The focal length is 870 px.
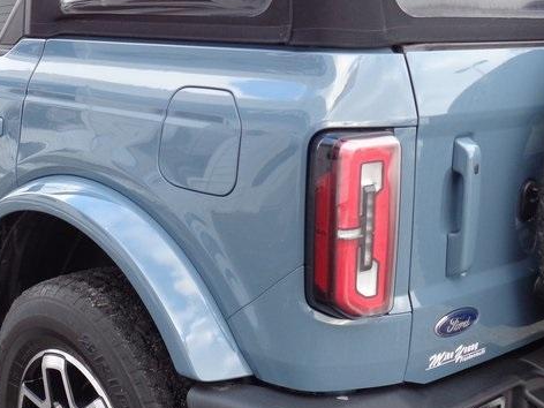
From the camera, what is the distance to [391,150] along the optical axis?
1.73 m

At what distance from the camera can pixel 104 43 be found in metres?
2.27

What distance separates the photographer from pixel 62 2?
2.42 metres

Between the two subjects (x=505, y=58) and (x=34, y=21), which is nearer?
(x=505, y=58)

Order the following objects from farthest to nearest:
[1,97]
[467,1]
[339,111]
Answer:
[1,97], [467,1], [339,111]

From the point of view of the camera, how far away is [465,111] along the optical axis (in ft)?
6.08

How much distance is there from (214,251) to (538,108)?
32.4 inches

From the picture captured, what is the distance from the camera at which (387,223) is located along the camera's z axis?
1764mm

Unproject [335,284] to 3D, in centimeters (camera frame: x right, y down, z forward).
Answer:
(13, 16, 174)

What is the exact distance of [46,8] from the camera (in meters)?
2.45

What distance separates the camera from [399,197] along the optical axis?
1.77m

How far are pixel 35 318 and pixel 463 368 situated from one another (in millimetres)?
1071

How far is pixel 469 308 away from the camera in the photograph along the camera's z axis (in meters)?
1.98

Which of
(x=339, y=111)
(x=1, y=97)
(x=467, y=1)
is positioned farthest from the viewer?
(x=1, y=97)

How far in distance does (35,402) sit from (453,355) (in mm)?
1131

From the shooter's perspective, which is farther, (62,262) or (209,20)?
(62,262)

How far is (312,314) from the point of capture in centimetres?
178

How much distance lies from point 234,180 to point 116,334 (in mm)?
491

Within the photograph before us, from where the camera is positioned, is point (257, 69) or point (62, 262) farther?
point (62, 262)

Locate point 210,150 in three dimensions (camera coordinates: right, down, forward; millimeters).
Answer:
(-134, -116, 1870)

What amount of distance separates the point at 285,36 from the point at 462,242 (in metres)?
0.59

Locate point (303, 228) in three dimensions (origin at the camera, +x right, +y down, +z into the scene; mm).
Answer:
(63, 49, 1749)

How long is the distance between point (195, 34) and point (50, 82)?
19.2 inches
